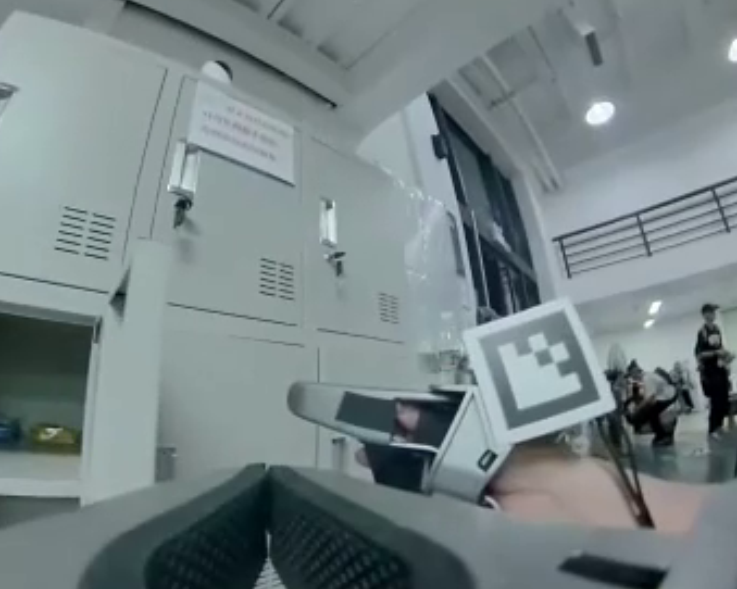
**How far would I have to move to get from point column 472, row 405 to point column 522, row 92 in a straight line, in m? Leave out the unit.**
5.83

**Relative to the camera, is point column 522, row 92 farther off than point column 451, row 237?**
yes

**what depth is point column 255, row 85 at
Report lengths in m. Leave out the unit.**
1.24

**If I'm looking through this camera, how far away is point column 472, row 405, in m? Leave out the unit.**
0.17

**Is point column 320, row 88 less than 3m from the camera?**
yes

